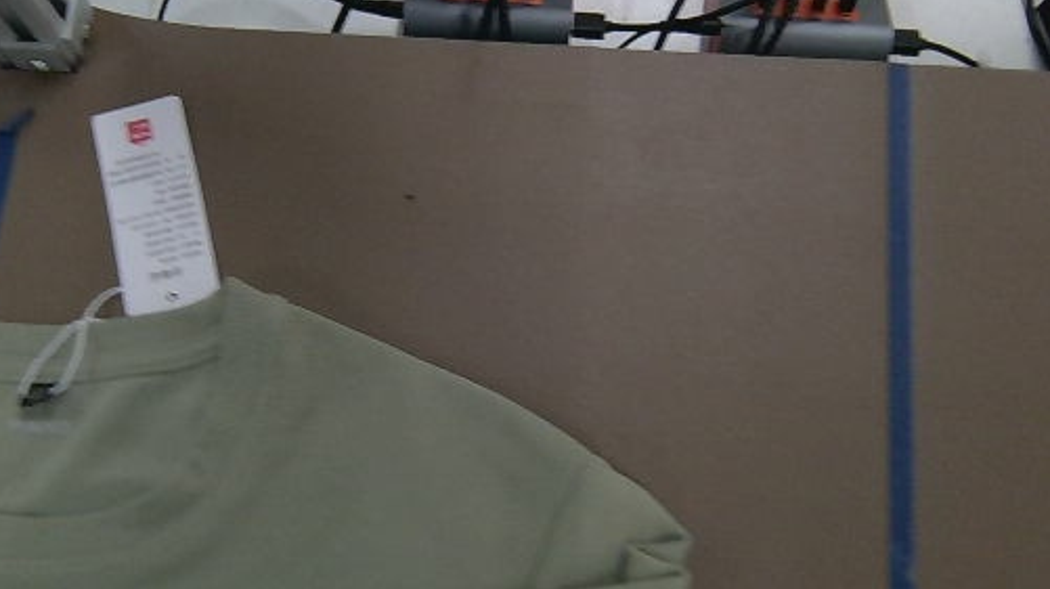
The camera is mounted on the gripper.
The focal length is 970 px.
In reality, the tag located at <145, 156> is 4 centimeters wide.
